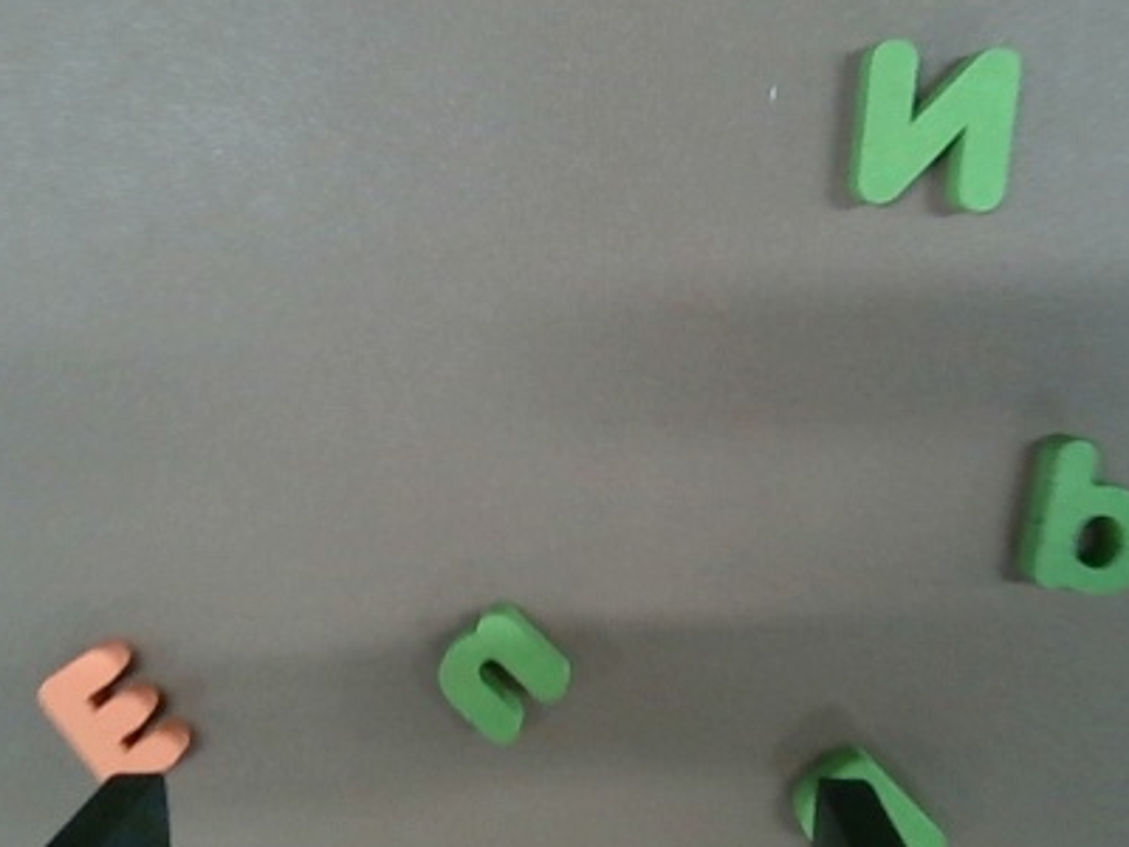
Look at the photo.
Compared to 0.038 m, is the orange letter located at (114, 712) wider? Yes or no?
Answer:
No.
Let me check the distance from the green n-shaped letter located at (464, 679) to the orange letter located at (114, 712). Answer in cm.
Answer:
Approximately 7.9 cm.
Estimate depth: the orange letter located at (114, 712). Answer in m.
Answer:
Approximately 0.243 m.
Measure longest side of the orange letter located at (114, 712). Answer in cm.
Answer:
Approximately 3.2 cm.
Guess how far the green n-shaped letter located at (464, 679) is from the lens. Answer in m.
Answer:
Approximately 0.240 m.
